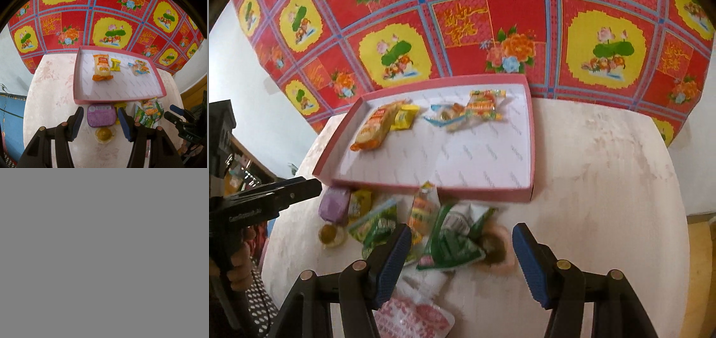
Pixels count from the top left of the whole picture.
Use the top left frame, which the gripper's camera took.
Q: Report the depth value at the spot at 149,76. Say it as you would aloud.
A: two hundred fifty-seven millimetres
Q: Depth reading at the purple packet at 100,115? Say it as you would aloud.
A: one hundred forty-nine millimetres
Q: depth of the table at 49,90
Say it as you would aloud.
A: one hundred sixty-four millimetres
Q: Say how far the purple packet at 100,115 is from the spot at 162,52. Say it as you would aloud.
A: three hundred forty-six millimetres
Q: From the camera, how far is the spot at 71,117? Say it as you would aloud.
A: ninety millimetres
Q: Camera distance of the spot at 85,116? Say it as you would aloud.
A: one hundred fifty-seven millimetres
Q: Guess how far the spot at 79,148 is from the lens. Say it as you would aloud.
A: one hundred twenty-one millimetres
